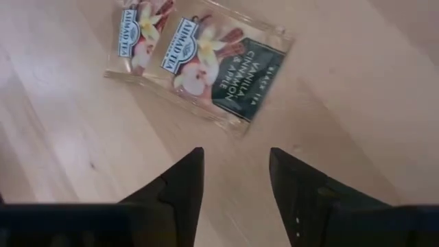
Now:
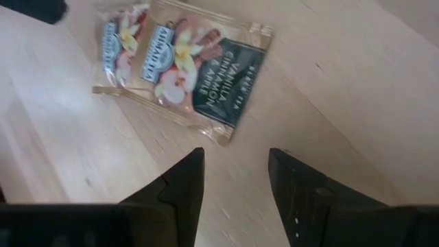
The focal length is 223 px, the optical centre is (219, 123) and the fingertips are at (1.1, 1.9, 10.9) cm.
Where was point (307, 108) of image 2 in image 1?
[319, 109]
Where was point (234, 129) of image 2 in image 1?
[249, 123]
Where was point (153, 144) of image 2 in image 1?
[166, 132]
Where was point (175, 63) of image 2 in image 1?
[198, 56]
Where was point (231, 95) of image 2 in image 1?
[250, 92]
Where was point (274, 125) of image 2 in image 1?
[288, 123]
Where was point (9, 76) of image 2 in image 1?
[6, 50]
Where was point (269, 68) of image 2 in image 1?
[287, 69]
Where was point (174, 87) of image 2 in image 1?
[195, 79]
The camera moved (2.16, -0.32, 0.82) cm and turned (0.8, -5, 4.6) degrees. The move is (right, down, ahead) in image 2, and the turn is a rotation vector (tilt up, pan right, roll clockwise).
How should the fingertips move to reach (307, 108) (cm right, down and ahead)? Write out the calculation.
Match in image 1: (319, 109)
Lens distortion: small
With the camera's turn undone = (319, 109) rotated by (-0.8, 5, -4.6) degrees = (342, 102)
Parallax in x = 342 − 307 = 35 px
Pixels from centre = 342 − 219 = 123 px
Depth = (focal length × move right − pixels from centre × move ahead) / parallax = (223 × 2.16 − 123 × 0.82) / 35 = (481.68 − 100.86) / 35 = 380.82 / 35 = 10.9 cm
Right of the camera = (x − centre x) × depth / focal length = (307 − 219) × 10.9 / 223 = 4.3 cm
Down from the camera = (y − centre y) × depth / focal length = (108 − 123) × 10.9 / 223 = -0.7 cm
Offset = (right, down, depth) − fingertips = (4.3, -0.7, 10.9) − (1.1, 1.9, 10.9) = (3.2, -2.6, 0.0) cm
Between the fingers? no
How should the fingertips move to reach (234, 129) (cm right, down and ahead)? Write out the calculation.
Match in image 1: (249, 123)
Lens distortion: small
With the camera's turn undone = (249, 123) rotated by (-0.8, 5, -4.6) degrees = (269, 123)
Parallax in x = 269 − 234 = 35 px
Pixels from centre = 269 − 219 = 50 px
Depth = (focal length × move right − pixels from centre × move ahead) / parallax = (223 × 2.16 − 50 × 0.82) / 35 = (481.68 − 41) / 35 = 440.68 / 35 = 12.6 cm
Right of the camera = (x − centre x) × depth / focal length = (234 − 219) × 12.6 / 223 = 0.8 cm
Down from the camera = (y − centre y) × depth / focal length = (129 − 123) × 12.6 / 223 = 0.3 cm
Offset = (right, down, depth) − fingertips = (0.8, 0.3, 12.6) − (1.1, 1.9, 10.9) = (-0.3, -1.6, 1.7) cm
Between the fingers? no
